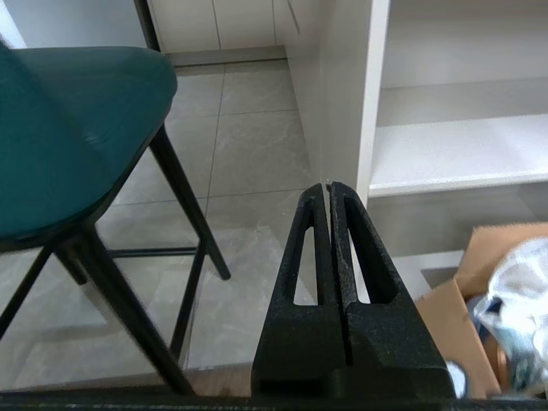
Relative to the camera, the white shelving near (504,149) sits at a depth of 56.7 cm.
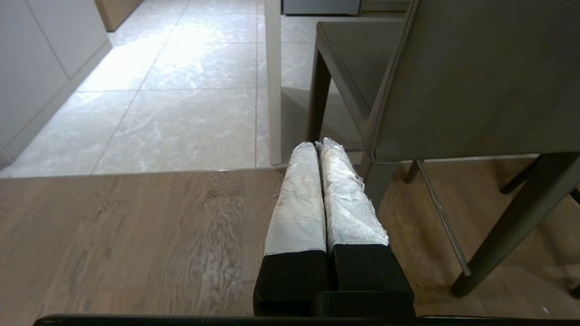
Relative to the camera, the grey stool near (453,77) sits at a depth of 31.0 cm.
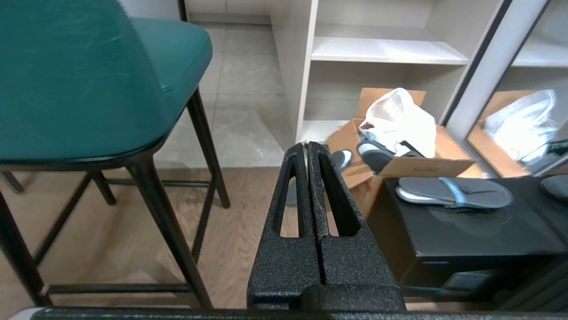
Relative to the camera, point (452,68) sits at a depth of 101.9 cm.
